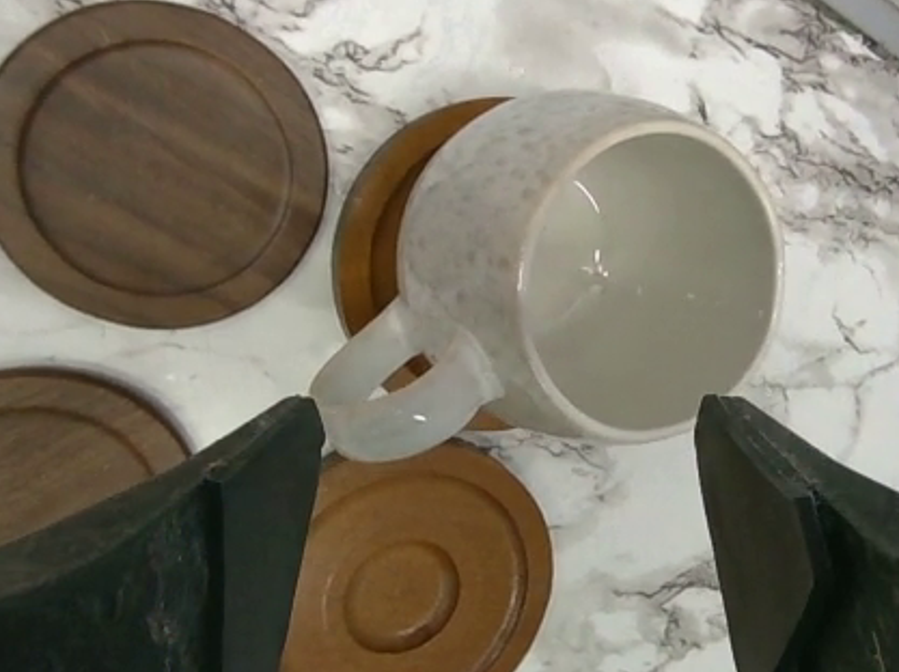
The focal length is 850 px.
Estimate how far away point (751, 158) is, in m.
0.33
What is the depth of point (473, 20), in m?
0.27
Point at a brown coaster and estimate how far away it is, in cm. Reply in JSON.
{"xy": [151, 160], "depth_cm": 23.2}
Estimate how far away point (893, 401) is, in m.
0.38
